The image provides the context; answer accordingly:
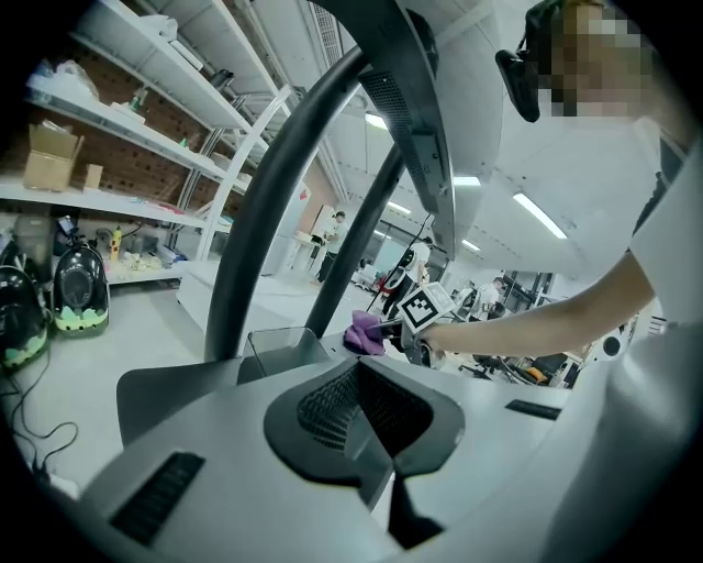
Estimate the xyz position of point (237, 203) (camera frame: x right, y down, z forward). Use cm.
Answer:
(-161.6, -101.7, 190.9)

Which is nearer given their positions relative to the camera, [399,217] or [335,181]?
[335,181]

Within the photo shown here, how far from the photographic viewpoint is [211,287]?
83.5 centimetres

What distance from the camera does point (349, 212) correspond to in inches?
209.45

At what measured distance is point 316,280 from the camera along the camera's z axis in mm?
3786

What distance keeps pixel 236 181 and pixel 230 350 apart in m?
1.58

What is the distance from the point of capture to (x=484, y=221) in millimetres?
3066

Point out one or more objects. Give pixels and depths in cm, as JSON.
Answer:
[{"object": "cloth", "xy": [363, 331], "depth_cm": 39.3}]

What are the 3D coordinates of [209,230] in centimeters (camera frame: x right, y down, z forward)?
(-121.5, -39.3, 109.7)

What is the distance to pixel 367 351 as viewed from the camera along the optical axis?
0.37 m

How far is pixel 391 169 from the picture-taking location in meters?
0.32

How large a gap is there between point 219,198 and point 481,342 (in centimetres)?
172.4

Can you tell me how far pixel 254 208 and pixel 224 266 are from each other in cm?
7.3

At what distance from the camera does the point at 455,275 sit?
475.6cm

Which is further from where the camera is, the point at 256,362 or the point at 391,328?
the point at 391,328

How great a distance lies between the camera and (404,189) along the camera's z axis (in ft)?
12.24

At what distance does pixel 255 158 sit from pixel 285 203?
232.4 centimetres

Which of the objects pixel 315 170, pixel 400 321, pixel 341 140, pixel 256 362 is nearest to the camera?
pixel 256 362
